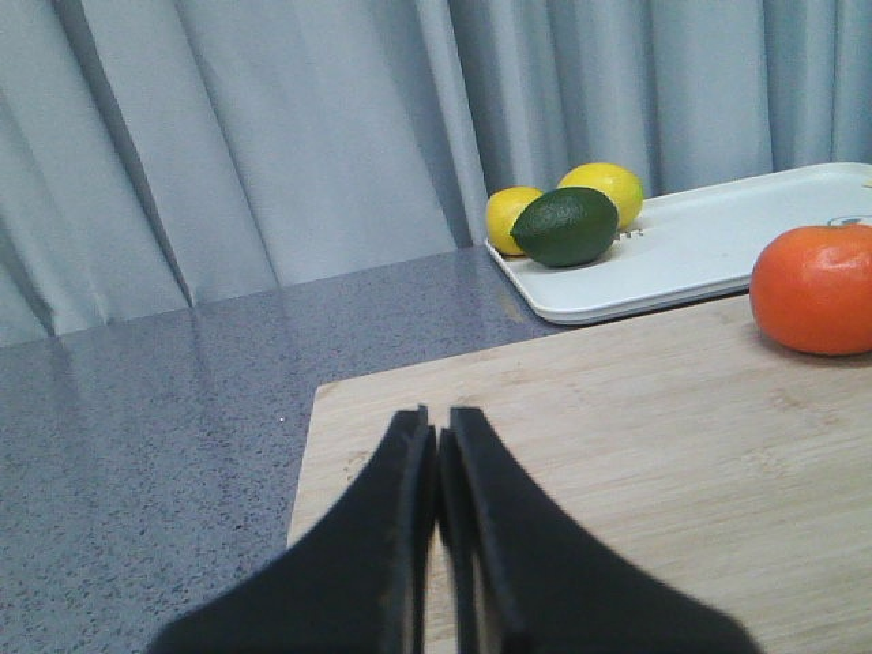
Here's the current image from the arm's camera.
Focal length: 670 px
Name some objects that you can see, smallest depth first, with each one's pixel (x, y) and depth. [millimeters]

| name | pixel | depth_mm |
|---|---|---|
| wooden cutting board | [732, 466] | 246 |
| white cutting board | [702, 243] | 553 |
| yellow lemon | [503, 209] | 596 |
| yellow lemon | [621, 185] | 603 |
| gray curtain | [157, 156] | 623 |

